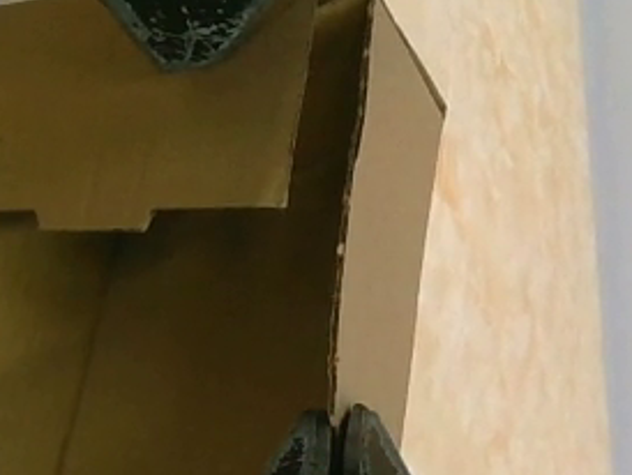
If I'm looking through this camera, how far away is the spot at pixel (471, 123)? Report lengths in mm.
448 mm.
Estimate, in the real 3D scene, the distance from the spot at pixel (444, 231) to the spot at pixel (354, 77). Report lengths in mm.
247 mm.
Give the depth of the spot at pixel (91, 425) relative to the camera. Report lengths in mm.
221 mm.
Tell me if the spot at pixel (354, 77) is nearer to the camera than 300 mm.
Yes.
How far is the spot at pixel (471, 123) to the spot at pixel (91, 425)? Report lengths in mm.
282 mm.
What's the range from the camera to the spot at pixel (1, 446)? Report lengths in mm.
206 mm.
